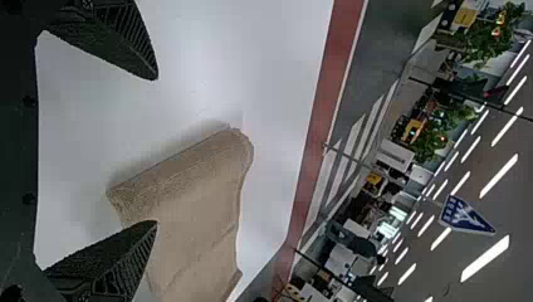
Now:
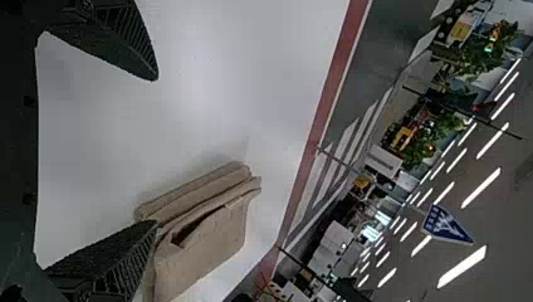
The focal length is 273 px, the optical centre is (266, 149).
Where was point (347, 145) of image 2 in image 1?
[356, 141]
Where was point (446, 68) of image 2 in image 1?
[453, 56]
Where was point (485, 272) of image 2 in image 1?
[510, 262]
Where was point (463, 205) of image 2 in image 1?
[481, 195]
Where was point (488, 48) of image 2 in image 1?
[495, 32]
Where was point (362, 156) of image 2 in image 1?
[373, 151]
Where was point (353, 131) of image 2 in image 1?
[361, 127]
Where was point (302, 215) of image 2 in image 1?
[315, 215]
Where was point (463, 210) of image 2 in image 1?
[481, 200]
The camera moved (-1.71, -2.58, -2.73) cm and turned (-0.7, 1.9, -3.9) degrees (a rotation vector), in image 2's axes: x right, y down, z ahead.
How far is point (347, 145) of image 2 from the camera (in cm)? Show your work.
Same point in image 1: (356, 141)
Lens distortion: small
Corrected for the turn = (356, 141) rotated by (0.7, -1.9, 3.9) degrees = (347, 144)
Disparity in y = 144 - 145 = -1 px, too small to triangulate
Estimated depth: about 491.9 cm
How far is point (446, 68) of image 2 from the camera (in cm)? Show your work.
Same point in image 1: (453, 56)
Lens distortion: small
Corrected for the turn = (453, 56) rotated by (0.7, -1.9, 3.9) degrees = (447, 67)
Disparity in x = 447 - 446 = 1 px, too small to triangulate
Estimated depth: about 759.9 cm
